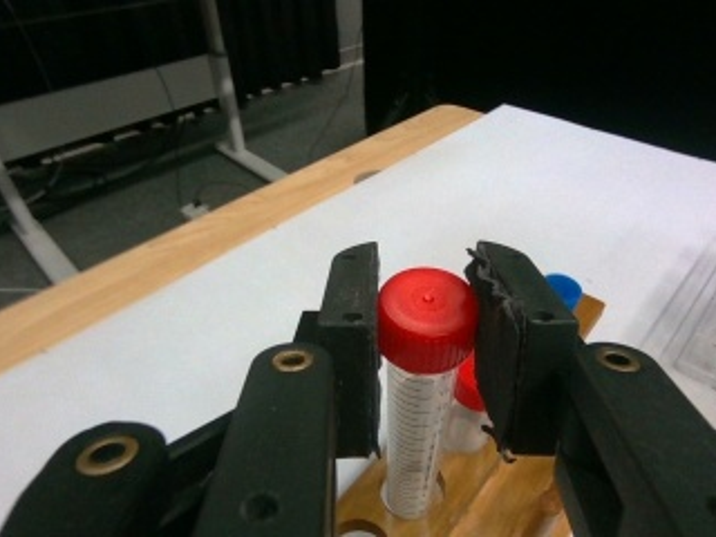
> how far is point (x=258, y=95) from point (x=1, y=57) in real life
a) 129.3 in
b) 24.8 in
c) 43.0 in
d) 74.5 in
c) 43.0 in
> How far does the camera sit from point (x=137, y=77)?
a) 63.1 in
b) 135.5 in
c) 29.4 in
a) 63.1 in
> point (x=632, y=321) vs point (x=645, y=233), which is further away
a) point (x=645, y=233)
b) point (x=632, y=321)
a) point (x=645, y=233)
